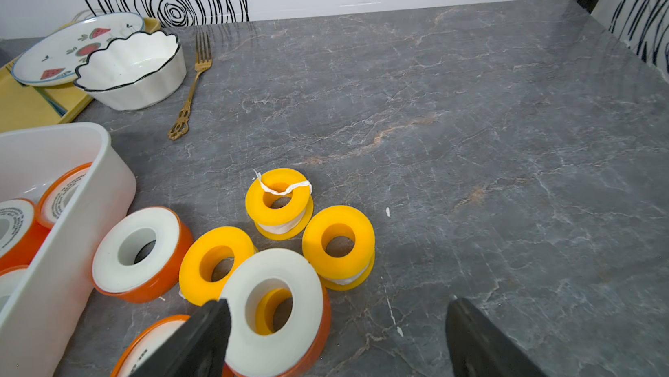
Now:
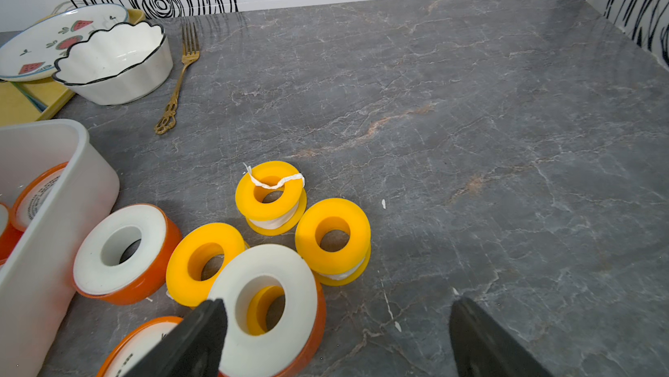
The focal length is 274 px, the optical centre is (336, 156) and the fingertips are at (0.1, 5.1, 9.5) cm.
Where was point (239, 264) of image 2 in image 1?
[248, 267]
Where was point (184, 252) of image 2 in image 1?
[196, 254]
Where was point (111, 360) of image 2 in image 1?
[128, 355]
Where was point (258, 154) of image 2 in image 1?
[267, 160]
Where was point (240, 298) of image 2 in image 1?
[250, 300]
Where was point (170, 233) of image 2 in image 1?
[182, 235]
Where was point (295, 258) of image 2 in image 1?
[302, 262]
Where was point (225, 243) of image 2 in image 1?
[235, 246]
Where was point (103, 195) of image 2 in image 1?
[123, 195]
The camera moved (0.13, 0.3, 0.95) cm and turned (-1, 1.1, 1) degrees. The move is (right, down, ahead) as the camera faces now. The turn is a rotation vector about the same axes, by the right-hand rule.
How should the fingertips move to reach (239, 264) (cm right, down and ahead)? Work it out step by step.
Match in image 1: (248, 267)
Lens distortion: small
Without the rotation = (248, 267) rotated by (1, -1.1, -1) degrees = (245, 264)
Parallax in x = 245 − 239 = 6 px, too small to triangulate
Depth ≈ 17.7 cm
Right of the camera ≈ -6.3 cm
Down from the camera ≈ 6.5 cm
From the fingertips = (right, down, depth) − fingertips = (-6.3, 6.5, 17.7) − (0.1, 5.1, 9.5) = (-6.4, 1.4, 8.2) cm
Between the fingers? no
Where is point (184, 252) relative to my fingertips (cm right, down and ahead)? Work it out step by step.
Match in image 1: (196, 254)
Lens distortion: small
Without the rotation = (196, 254) rotated by (1, -1.1, -1) degrees = (192, 252)
Parallax in x = 192 − 184 = 8 px, too small to triangulate
Depth ≈ 21.0 cm
Right of the camera ≈ -11.7 cm
Down from the camera ≈ 6.9 cm
From the fingertips = (right, down, depth) − fingertips = (-11.7, 6.9, 21.0) − (0.1, 5.1, 9.5) = (-11.8, 1.8, 11.5) cm
Between the fingers? no
